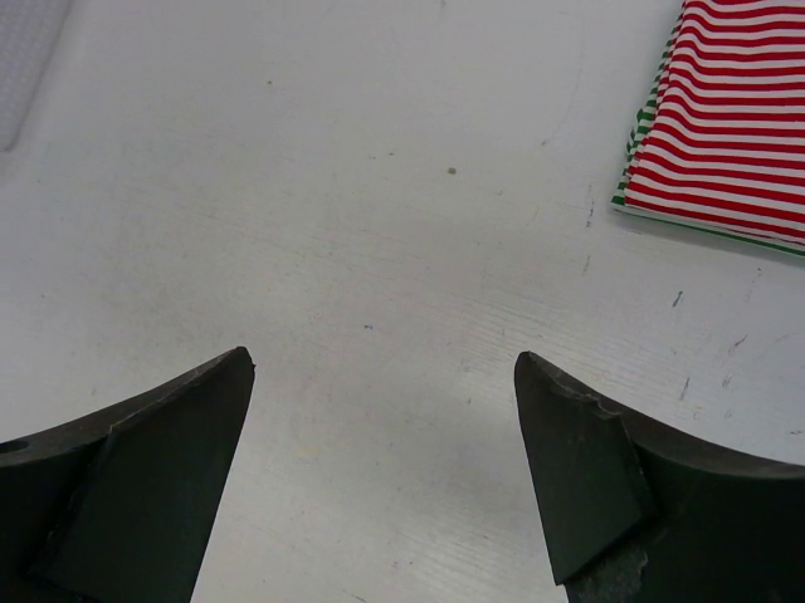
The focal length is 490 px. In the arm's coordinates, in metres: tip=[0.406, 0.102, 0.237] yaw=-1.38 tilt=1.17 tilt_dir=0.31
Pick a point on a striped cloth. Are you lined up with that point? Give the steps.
Striped cloth: pixel (717, 141)
Where the gripper would land if lowered straight down: (479, 410)
Gap right in the picture ≈ 0.163 m
Gap up in the picture ≈ 0.161 m
Picture right, in the arm's axes = (cos(yaw), sin(yaw)) = (cos(-1.38), sin(-1.38)) = (0.190, -0.982)
Picture up, in the arm's axes = (-sin(yaw), cos(yaw)) = (0.982, 0.190)
Move = gap right × picture right + gap up × picture up = 0.163 × (0.190, -0.982) + 0.161 × (0.982, 0.190) = (0.189, -0.129) m
Target = tip + move = (0.406, 0.102) + (0.189, -0.129) = (0.595, -0.027) m
Length of the move = √(0.189² + (-0.129)²) = 0.229 m
Lined up (within 0.02 m)? 0.229 ≥ 0.02, so no
